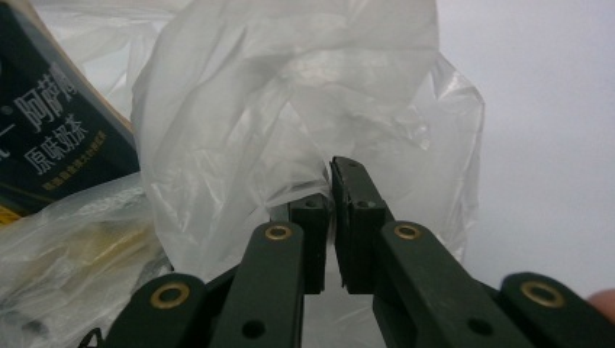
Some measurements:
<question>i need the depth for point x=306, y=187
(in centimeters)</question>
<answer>9.8 cm</answer>
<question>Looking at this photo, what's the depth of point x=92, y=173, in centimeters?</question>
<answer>10.4 cm</answer>
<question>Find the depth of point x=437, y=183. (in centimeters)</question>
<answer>13.3 cm</answer>
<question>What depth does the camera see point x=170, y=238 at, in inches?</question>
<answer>4.0 in</answer>
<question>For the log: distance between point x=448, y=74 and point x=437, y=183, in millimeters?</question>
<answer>74 mm</answer>
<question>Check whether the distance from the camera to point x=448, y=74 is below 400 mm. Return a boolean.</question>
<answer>true</answer>
